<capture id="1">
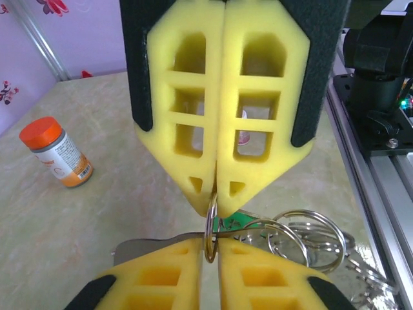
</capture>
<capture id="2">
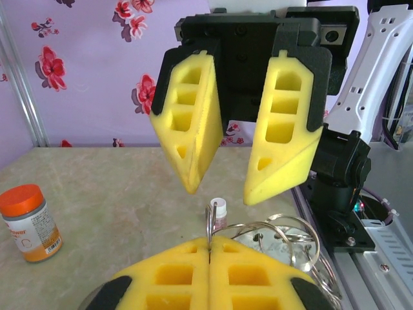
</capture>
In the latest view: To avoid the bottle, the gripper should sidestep right.
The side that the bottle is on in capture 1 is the left.
